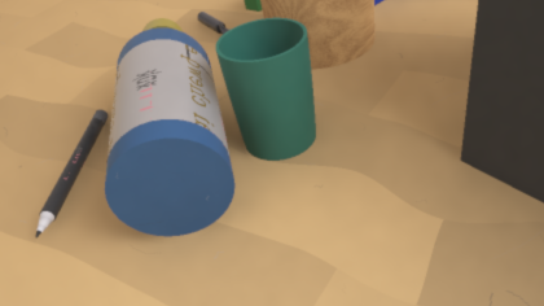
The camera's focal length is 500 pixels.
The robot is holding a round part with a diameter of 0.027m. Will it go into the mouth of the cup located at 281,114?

Yep

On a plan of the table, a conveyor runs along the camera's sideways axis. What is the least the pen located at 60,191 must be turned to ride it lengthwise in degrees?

87

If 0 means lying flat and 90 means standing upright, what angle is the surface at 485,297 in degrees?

0

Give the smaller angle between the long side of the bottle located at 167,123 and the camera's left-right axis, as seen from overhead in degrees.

79

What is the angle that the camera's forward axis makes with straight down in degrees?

53

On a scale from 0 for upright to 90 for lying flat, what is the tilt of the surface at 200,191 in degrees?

0

